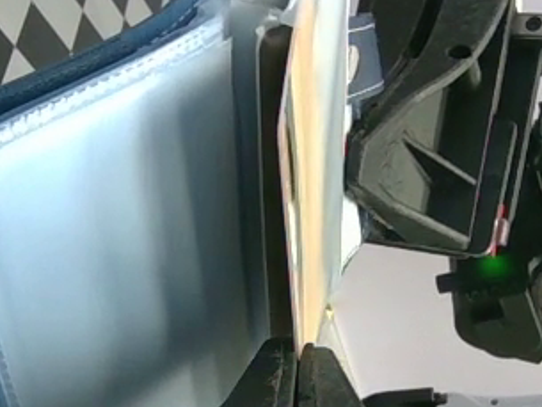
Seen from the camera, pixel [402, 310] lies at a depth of 34.2 inches.
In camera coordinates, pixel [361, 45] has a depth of 10.2 inches.
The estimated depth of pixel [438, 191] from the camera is 10.5 inches.
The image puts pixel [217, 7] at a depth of 5.5 inches.
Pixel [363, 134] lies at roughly 8.3 inches from the camera.
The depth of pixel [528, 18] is 11.3 inches.
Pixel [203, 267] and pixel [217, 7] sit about 1.8 inches from each other.
